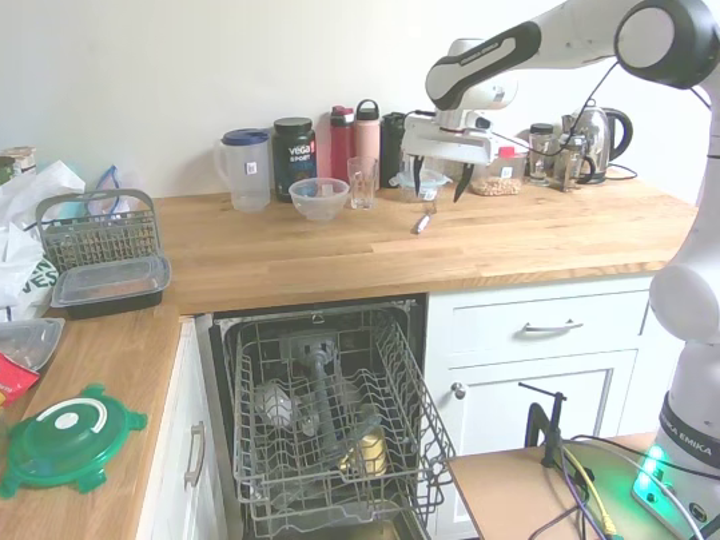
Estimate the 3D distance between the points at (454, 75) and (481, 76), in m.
0.057
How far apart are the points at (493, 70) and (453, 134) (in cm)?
25.5
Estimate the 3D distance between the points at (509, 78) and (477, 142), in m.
0.176
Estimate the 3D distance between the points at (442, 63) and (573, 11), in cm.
24.1
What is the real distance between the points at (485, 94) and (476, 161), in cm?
20.1
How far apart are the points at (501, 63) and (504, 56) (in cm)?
1.1
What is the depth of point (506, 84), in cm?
99.3
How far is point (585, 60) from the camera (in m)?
0.809
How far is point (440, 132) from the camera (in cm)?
114.6
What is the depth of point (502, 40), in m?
0.861
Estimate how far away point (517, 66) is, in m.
0.861
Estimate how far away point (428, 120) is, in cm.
115.5
